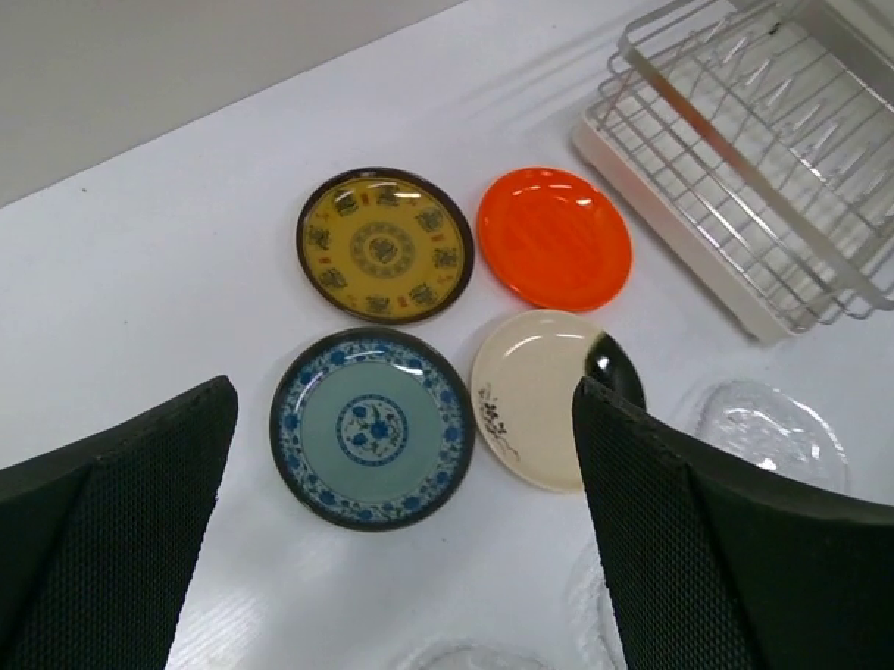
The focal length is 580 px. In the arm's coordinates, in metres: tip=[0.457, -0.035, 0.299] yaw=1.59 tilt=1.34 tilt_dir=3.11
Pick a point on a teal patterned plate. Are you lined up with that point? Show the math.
Teal patterned plate: at (374, 428)
Where the gripper would land if it went straight down: (334, 519)
Offset right in the image ≈ 0.025 m
Offset up in the image ≈ 0.067 m
Image right, in the arm's axes = (cos(yaw), sin(yaw)) = (cos(1.59), sin(1.59)) = (-0.019, 1.000)
Image up, in the arm's axes = (-sin(yaw), cos(yaw)) = (-1.000, -0.019)
Move = offset right · image right + offset up · image up = 0.025 · (-0.019, 1.000) + 0.067 · (-1.000, -0.019) = (-0.067, 0.024) m
Goal = tip + move = (0.457, -0.035) + (-0.067, 0.024) = (0.390, -0.011) m
Distance to move = √((-0.067)² + 0.024²) = 0.071 m
Lined up (within 0.02 m)? 0.071 ≥ 0.02, so no
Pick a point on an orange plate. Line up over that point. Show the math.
Orange plate: at (555, 238)
Where the gripper would land if it went straight down: (334, 519)
Offset right in the image ≈ 0.184 m
Offset up in the image ≈ 0.254 m
Image right, in the arm's axes = (cos(yaw), sin(yaw)) = (cos(1.59), sin(1.59)) = (-0.019, 1.000)
Image up, in the arm's axes = (-sin(yaw), cos(yaw)) = (-1.000, -0.019)
Move = offset right · image right + offset up · image up = 0.184 · (-0.019, 1.000) + 0.254 · (-1.000, -0.019) = (-0.257, 0.179) m
Goal = tip + move = (0.457, -0.035) + (-0.257, 0.179) = (0.200, 0.144) m
Distance to move = √((-0.257)² + 0.179²) = 0.313 m
Lined up to begin with (within 0.02 m)? 0.313 ≥ 0.02, so no
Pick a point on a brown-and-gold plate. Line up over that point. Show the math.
Brown-and-gold plate: at (385, 244)
Where the gripper would land if it went straight down: (334, 519)
Offset right in the image ≈ 0.027 m
Offset up in the image ≈ 0.227 m
Image right, in the arm's axes = (cos(yaw), sin(yaw)) = (cos(1.59), sin(1.59)) = (-0.019, 1.000)
Image up, in the arm's axes = (-sin(yaw), cos(yaw)) = (-1.000, -0.019)
Move = offset right · image right + offset up · image up = 0.027 · (-0.019, 1.000) + 0.227 · (-1.000, -0.019) = (-0.228, 0.023) m
Goal = tip + move = (0.457, -0.035) + (-0.228, 0.023) = (0.229, -0.012) m
Distance to move = √((-0.228)² + 0.023²) = 0.229 m
Lined up to begin with (within 0.02 m)? 0.229 ≥ 0.02, so no
